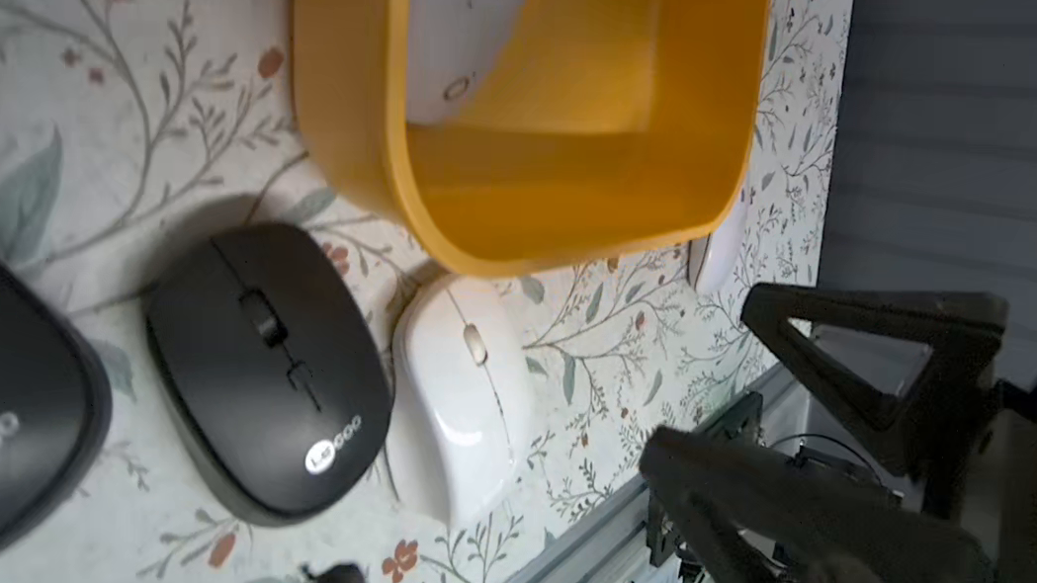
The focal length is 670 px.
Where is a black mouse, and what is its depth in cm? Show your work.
Location: (260, 335)
Endpoints: (210, 240), (331, 504)
Apparent size = √((331 − 210)² + (504 − 240)²) = 290 px
True size ≈ 8.5 cm
Depth = focal length × true size / apparent size = 670 × 8.5 / 290 = 19.6 cm
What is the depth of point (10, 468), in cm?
13.9
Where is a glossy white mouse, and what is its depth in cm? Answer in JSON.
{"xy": [464, 397], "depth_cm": 25.5}
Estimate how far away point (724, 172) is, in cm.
34.9
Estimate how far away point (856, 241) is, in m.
0.76
